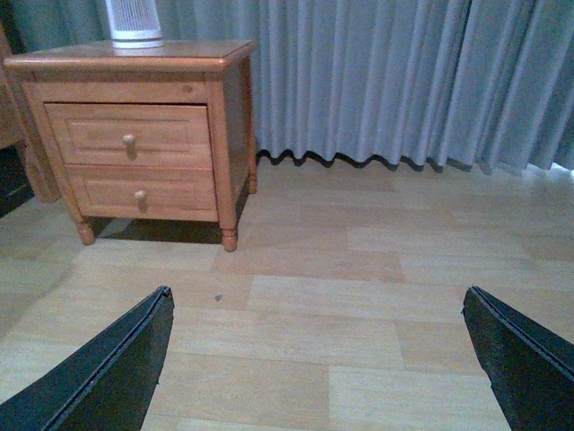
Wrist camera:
Is the spot at (175, 355) less than 940 mm from the camera?
yes
Is the spot at (522, 391) less than 61 mm from the camera?
no
Is the spot at (359, 150) less than 800 mm from the camera?
no
Is the spot at (488, 95) less than 3000 mm from the camera?
yes
Is the spot at (340, 159) less than 2000 mm from the camera?
yes
Is the spot at (408, 391) less than 300 mm from the camera?
no
I want to know how far the spot at (203, 135) is from the camera.
802 mm
